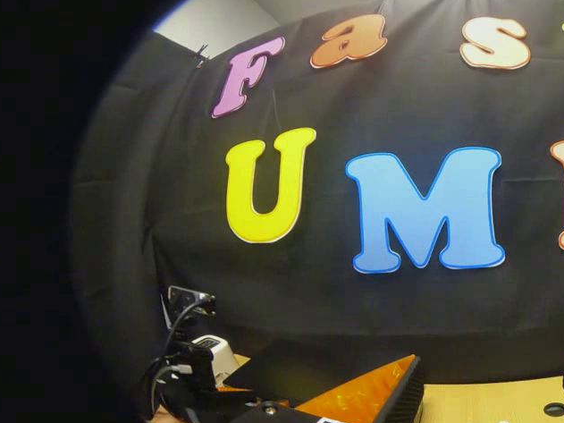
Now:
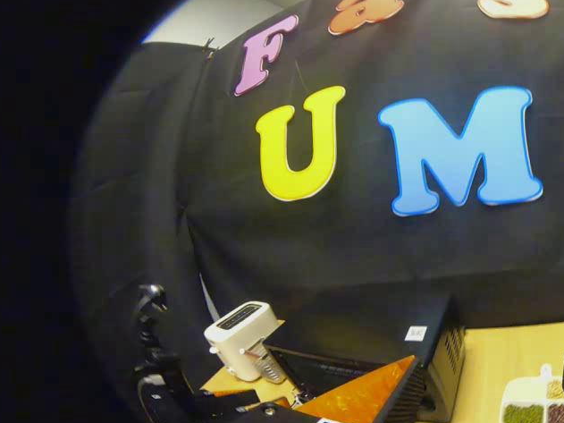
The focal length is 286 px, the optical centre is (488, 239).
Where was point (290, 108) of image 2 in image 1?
[260, 144]
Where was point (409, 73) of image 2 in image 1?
[383, 122]
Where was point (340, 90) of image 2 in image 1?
[311, 133]
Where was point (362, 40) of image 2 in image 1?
[341, 78]
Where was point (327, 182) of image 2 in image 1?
[289, 231]
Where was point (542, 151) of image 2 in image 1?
[507, 217]
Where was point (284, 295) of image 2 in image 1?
[243, 336]
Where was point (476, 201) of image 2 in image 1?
[438, 264]
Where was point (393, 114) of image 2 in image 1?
[361, 166]
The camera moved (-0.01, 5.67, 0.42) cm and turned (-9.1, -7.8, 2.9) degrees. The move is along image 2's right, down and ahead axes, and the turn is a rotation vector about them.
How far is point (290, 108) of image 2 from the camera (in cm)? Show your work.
Match in image 1: (260, 144)
Lens distortion: too large to triangulate
Estimated depth ~ 53.3 cm
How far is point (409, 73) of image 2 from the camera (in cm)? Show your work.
Match in image 1: (383, 122)
Lens distortion: too large to triangulate
Estimated depth ~ 51.8 cm
